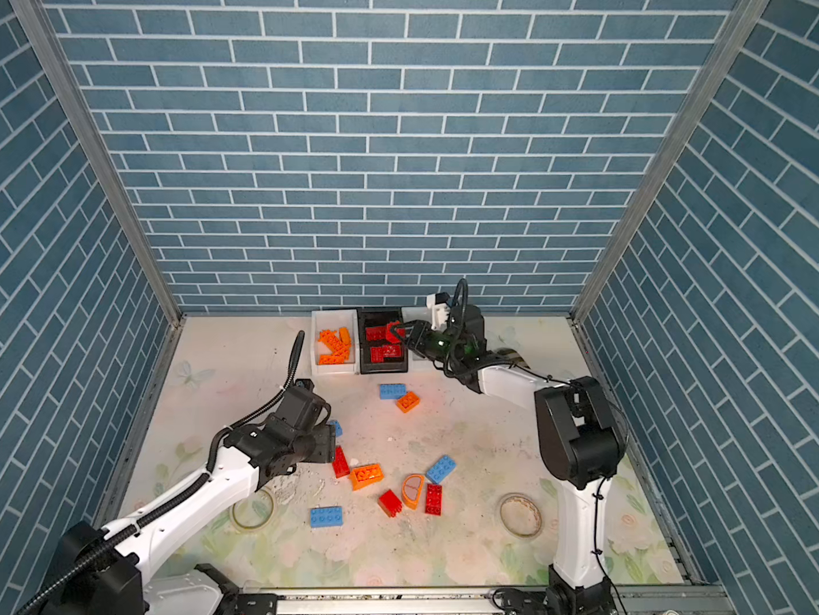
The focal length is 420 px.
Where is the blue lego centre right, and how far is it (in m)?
(444, 467), 0.925 m
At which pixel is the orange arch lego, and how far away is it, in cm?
(412, 483), 88.3 cm
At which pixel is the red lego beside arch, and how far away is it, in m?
(433, 503), 0.870 m
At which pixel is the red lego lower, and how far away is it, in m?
(391, 503), 0.867 m
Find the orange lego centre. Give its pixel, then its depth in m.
(361, 477), 0.895 m
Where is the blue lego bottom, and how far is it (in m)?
(331, 516), 0.853 m
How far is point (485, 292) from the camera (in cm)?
121.4
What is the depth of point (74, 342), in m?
0.834
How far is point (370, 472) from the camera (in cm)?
91.0
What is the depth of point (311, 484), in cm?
91.2
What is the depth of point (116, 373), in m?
0.992
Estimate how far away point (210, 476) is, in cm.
51.6
